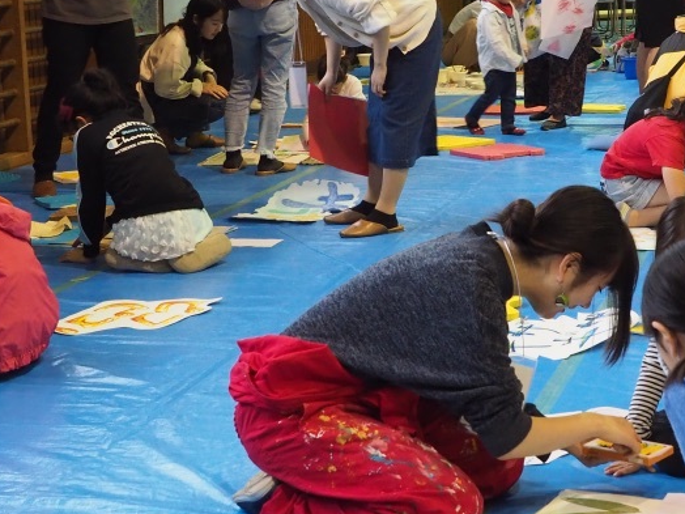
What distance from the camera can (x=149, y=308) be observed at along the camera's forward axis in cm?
450

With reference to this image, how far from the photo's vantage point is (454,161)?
23.4 feet

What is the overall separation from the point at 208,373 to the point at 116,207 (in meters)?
1.31

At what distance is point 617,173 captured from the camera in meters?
5.18

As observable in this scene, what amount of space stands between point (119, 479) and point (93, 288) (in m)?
1.80

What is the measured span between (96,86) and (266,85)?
2002 millimetres

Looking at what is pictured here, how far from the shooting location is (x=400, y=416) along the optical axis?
2778mm

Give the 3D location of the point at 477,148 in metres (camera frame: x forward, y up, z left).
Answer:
(7.35, 0.56, -0.69)

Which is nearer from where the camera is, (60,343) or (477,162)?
(60,343)

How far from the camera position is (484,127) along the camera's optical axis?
8356mm

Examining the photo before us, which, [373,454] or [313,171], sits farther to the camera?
[313,171]

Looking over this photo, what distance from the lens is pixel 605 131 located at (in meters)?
7.88

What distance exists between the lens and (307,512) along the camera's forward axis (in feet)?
9.10

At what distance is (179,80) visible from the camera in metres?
7.28

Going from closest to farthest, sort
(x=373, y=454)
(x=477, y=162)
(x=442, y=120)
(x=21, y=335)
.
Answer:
(x=373, y=454) < (x=21, y=335) < (x=477, y=162) < (x=442, y=120)

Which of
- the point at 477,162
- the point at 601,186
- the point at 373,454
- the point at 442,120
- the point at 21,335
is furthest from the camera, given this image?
the point at 442,120

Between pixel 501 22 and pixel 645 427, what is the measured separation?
16.7ft

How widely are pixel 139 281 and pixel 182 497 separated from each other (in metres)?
1.98

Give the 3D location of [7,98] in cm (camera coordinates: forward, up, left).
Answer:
(770, 83, 175)

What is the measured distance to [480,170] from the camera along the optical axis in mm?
6836

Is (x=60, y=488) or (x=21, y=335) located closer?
(x=60, y=488)

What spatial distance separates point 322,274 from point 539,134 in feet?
11.2

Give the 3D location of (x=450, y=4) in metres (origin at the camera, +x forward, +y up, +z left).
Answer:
(15.09, 2.66, -1.14)
